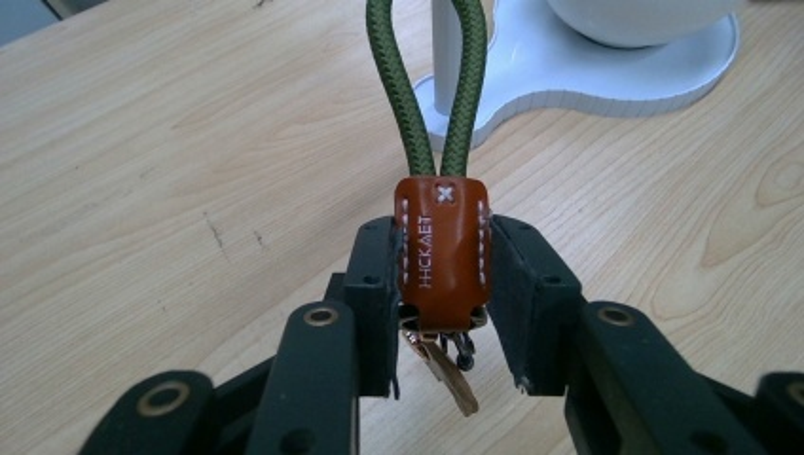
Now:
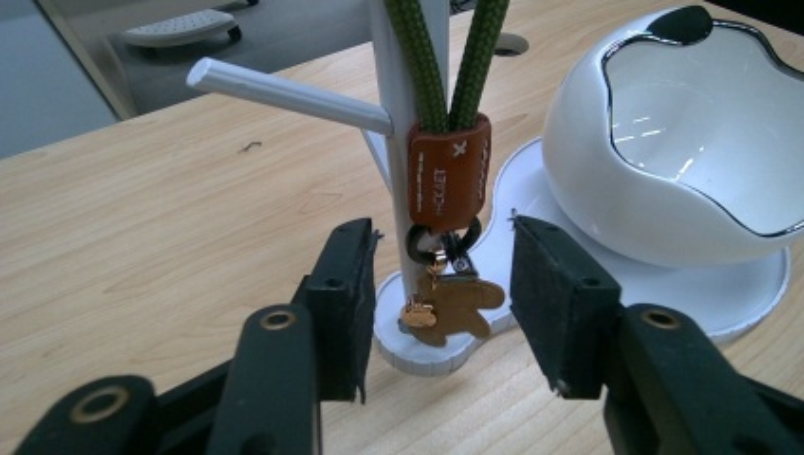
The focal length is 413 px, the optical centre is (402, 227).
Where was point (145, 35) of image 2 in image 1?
out of view
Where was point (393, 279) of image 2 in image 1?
[420, 84]
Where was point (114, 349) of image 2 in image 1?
[197, 166]
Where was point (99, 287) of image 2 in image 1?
[165, 125]
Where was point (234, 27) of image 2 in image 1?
out of view
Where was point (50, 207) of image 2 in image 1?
[92, 71]
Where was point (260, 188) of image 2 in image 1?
[283, 35]
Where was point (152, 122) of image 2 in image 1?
out of view
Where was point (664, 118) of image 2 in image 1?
out of view
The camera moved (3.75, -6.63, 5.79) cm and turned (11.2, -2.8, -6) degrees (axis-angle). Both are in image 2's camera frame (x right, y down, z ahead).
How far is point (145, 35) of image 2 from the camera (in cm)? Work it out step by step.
Match in image 1: out of view, so can't triangulate
Depth by eye: about 156.8 cm
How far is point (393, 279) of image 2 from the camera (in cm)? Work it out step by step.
Match in image 1: (420, 84)
Lens distortion: small
Corrected for the turn = (420, 84) rotated by (-11.2, 2.8, 6) degrees = (449, 173)
Disparity in y = 173 - 279 = -106 px
Pixels from centre = 173 - 227 = -54 px
Depth = (focal length * move down - pixels from centre * move ahead) / disparity = (413 * (-6.63) - (-54) * 5.79) / (-106) = (-2738.19 - (-312.66)) / (-106) = -2425.53 / (-106) = 22.9 cm
